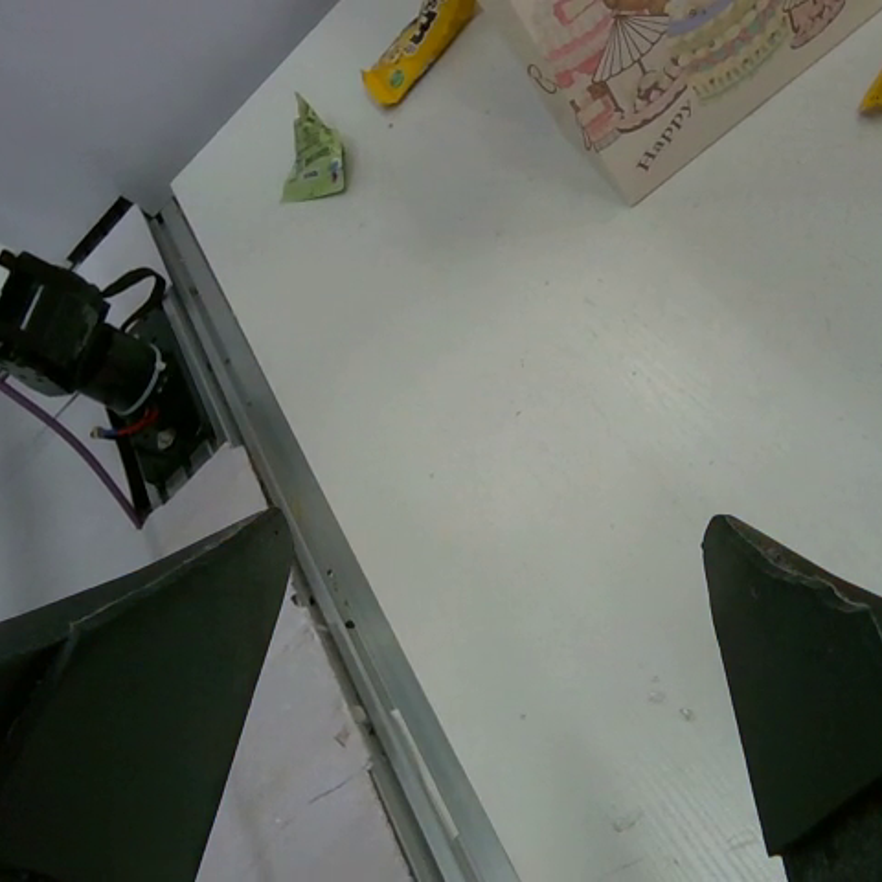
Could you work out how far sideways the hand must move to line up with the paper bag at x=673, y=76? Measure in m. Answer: Probably 0.08 m right.
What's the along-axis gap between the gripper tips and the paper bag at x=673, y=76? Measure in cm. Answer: About 33 cm.
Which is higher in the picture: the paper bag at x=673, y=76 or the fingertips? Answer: The paper bag at x=673, y=76 is higher in the picture.
